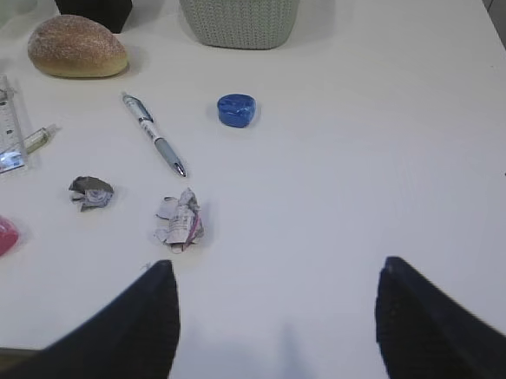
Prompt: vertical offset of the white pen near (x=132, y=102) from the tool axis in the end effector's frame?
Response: down: 4.4 cm

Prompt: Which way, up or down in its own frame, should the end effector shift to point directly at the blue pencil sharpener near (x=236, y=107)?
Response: down

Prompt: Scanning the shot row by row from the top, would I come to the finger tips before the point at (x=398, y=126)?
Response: no

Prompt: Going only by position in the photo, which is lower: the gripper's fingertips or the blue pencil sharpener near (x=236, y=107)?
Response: the gripper's fingertips

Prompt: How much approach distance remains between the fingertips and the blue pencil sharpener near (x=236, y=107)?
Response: 35.7 cm

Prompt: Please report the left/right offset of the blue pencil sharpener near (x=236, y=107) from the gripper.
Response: left: 3.5 cm

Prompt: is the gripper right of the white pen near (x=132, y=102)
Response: yes

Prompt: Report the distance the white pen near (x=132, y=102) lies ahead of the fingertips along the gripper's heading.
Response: 37.3 cm

